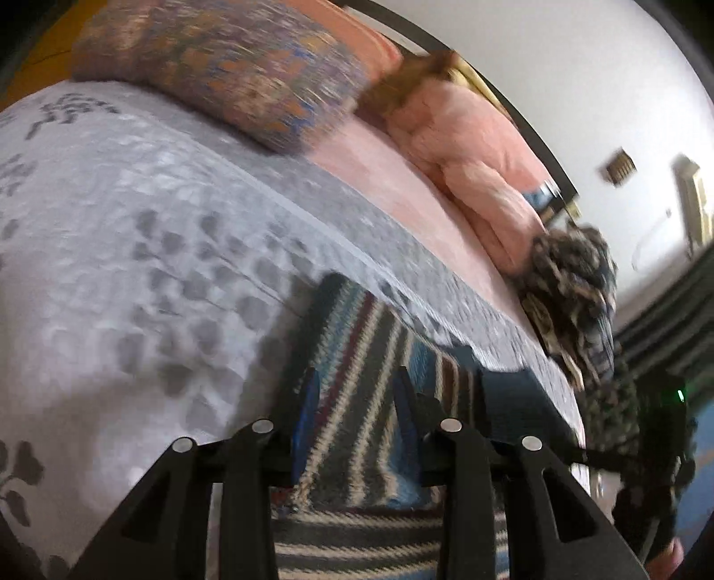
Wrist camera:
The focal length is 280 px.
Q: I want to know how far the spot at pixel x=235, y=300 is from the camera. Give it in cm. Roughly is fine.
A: around 19 cm
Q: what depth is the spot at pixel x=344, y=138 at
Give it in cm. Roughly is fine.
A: around 55 cm
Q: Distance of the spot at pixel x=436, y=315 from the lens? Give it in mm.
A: around 344 mm
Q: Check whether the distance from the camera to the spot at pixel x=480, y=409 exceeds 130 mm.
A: yes
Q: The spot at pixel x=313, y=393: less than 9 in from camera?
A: yes
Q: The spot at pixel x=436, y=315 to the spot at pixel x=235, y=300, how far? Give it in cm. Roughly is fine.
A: around 25 cm
